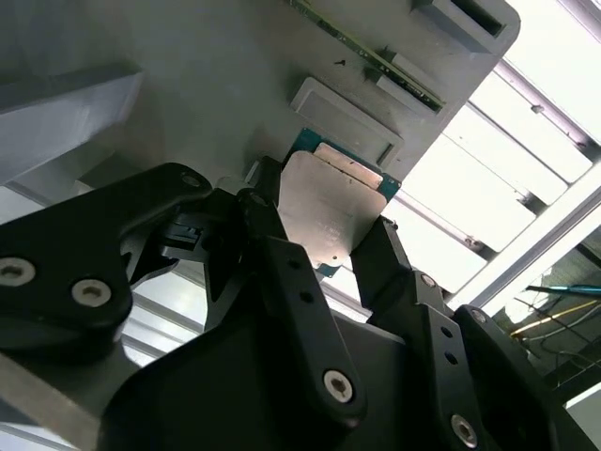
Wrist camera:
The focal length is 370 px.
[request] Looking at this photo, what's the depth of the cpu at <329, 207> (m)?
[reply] The cpu at <329, 207> sits about 0.147 m away.
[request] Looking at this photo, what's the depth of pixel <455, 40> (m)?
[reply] Pixel <455, 40> sits about 0.171 m away.
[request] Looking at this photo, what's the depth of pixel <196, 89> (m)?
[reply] Pixel <196, 89> sits about 0.183 m away.
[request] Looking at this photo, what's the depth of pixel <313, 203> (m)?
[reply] Pixel <313, 203> sits about 0.146 m away.
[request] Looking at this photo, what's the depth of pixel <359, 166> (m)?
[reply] Pixel <359, 166> sits about 0.142 m away.
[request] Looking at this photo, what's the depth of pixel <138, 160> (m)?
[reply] Pixel <138, 160> sits about 0.200 m away.
